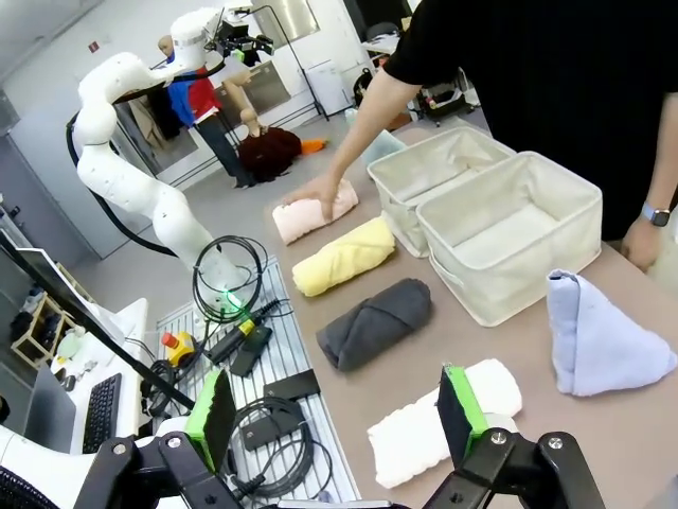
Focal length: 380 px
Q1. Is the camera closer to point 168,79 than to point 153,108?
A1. Yes

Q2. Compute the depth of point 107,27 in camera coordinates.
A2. 3019 mm

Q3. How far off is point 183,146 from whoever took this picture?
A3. 4137 mm

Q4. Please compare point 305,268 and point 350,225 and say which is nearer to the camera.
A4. Point 305,268

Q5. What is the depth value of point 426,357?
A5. 612 mm

